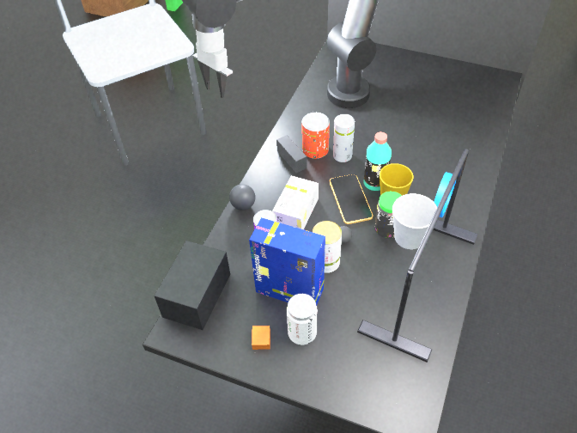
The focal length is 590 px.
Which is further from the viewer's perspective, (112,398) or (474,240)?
(112,398)

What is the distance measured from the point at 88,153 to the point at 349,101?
1.44m

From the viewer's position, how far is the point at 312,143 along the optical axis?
1.58 m

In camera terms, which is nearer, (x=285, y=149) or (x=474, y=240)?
(x=474, y=240)

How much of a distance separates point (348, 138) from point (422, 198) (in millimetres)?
403

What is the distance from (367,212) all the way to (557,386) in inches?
38.82

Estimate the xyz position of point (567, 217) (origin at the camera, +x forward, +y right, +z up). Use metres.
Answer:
(2.368, 1.127, -0.005)

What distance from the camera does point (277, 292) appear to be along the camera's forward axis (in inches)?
52.17

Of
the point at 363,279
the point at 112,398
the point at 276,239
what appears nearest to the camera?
the point at 276,239

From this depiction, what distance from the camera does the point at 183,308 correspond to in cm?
125.5

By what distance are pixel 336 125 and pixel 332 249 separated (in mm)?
376

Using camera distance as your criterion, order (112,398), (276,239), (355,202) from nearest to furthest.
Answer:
(276,239) → (355,202) → (112,398)

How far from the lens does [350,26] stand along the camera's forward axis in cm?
159.3

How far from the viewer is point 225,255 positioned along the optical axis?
1.32 metres

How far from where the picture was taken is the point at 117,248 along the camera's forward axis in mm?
2331

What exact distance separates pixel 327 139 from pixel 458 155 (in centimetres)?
36.7

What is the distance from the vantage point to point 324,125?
1.56 m

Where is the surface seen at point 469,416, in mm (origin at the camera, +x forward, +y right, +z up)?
(1870, 576, -636)

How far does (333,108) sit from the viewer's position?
5.787 ft

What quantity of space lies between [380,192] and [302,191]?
201mm

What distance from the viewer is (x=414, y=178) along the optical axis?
1.58 meters

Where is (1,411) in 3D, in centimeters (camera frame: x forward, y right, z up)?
(192.5, -93.2, -63.4)

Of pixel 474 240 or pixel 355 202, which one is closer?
pixel 474 240
